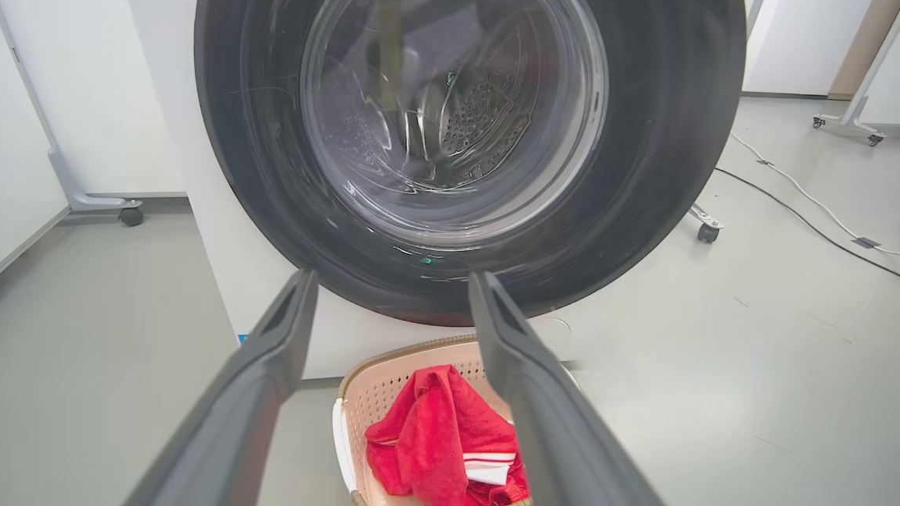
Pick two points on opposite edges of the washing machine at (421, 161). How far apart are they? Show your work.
Physical size ≈ 52.4 cm
Endpoints: (181, 161), (716, 161)
Size in the image = 716 - 181 = 535 px
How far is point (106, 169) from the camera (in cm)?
104.2
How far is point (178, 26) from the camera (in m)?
0.352
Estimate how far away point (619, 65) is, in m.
0.362
